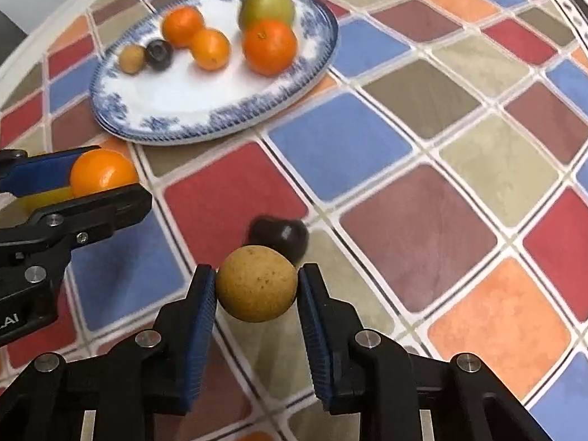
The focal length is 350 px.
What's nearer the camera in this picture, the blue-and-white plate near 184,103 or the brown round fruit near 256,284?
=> The brown round fruit.
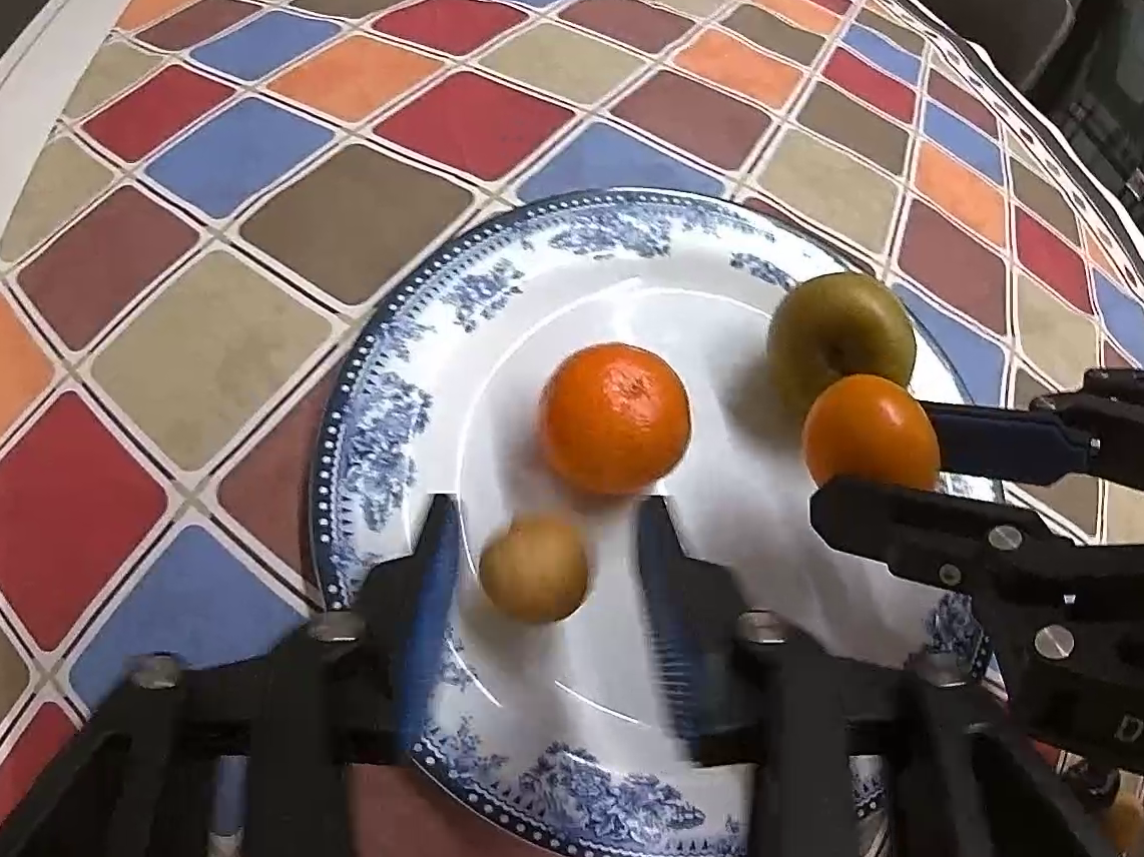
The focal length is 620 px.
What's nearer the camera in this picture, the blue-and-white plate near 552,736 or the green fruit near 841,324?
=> The blue-and-white plate.
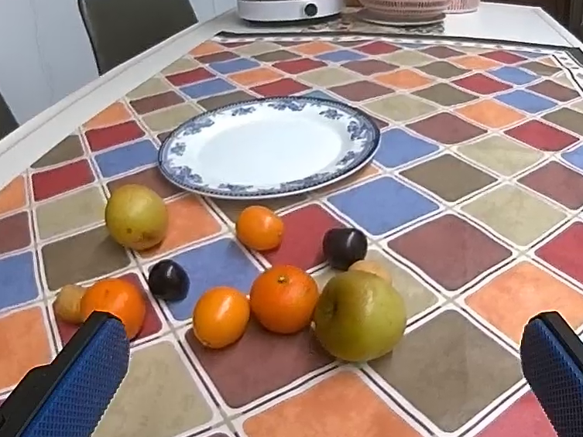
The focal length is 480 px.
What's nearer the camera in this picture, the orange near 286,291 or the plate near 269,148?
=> The orange.
